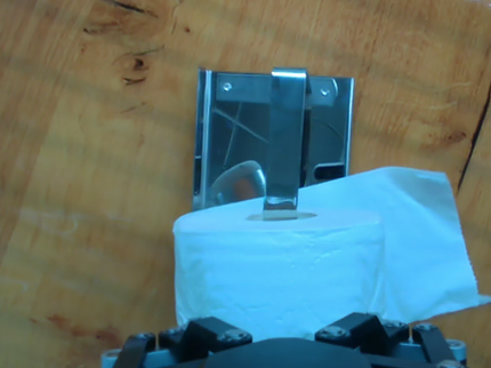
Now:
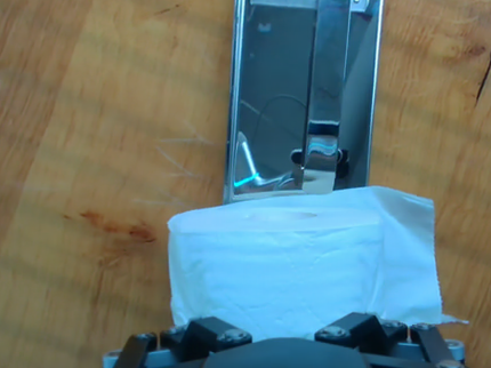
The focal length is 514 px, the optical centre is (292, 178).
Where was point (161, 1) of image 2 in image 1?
[127, 100]
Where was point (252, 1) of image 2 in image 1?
[218, 97]
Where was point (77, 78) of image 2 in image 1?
[43, 179]
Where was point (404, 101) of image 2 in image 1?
hidden
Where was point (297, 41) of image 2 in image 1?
[264, 136]
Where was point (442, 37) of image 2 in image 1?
[419, 124]
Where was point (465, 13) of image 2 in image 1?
[443, 97]
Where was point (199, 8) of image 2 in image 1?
[165, 104]
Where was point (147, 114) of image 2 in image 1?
[114, 214]
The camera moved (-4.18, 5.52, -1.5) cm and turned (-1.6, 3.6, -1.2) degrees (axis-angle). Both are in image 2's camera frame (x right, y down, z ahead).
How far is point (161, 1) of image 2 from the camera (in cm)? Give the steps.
Match in image 1: (127, 100)
Lens distortion: small
Corrected for the turn = (127, 100) rotated by (1.6, -3.6, 1.2) degrees = (92, 79)
Parallax in y = 79 - 1 = 78 px
Pixels from centre = 79 - 178 = -99 px
Depth = (focal length × move down - pixels from centre × move ahead) / parallax = (514 × 5.52 - (-99) × (-1.5)) / 78 = (2837.28 - 148.5) / 78 = 2688.78 / 78 = 34.5 cm
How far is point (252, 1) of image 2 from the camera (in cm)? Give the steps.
Match in image 1: (218, 97)
Lens distortion: small
Corrected for the turn = (218, 97) rotated by (1.6, -3.6, 1.2) degrees = (186, 79)
Parallax in y = 79 - 1 = 78 px
Pixels from centre = 79 - 178 = -99 px
Depth = (focal length × move down - pixels from centre × move ahead) / parallax = (514 × 5.52 - (-99) × (-1.5)) / 78 = (2837.28 - 148.5) / 78 = 2688.78 / 78 = 34.5 cm
